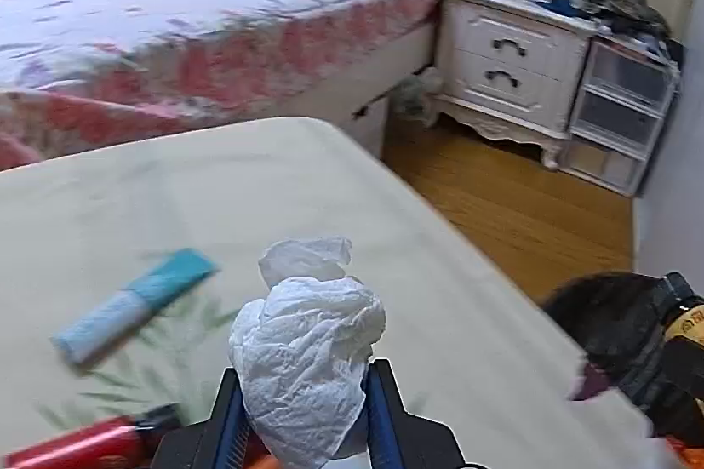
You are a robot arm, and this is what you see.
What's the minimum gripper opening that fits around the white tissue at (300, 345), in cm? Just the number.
3.0

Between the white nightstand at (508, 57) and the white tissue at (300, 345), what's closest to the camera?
white tissue

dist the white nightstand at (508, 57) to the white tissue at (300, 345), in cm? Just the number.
179.0

